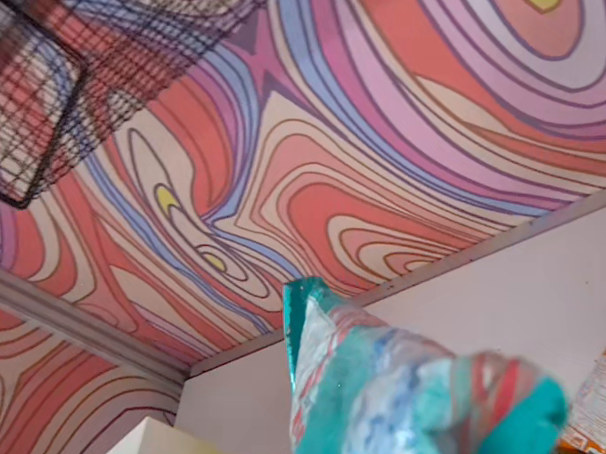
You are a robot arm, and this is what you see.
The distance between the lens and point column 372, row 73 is 0.558 metres.
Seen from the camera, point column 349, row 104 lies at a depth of 0.588 metres.
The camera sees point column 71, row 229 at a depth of 0.801 metres.
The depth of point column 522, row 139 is 0.567 metres.
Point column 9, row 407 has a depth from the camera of 0.839 metres.
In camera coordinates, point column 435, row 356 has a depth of 0.084 metres.
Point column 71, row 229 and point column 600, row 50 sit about 0.627 metres from each other.
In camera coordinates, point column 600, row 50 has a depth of 0.491 metres.
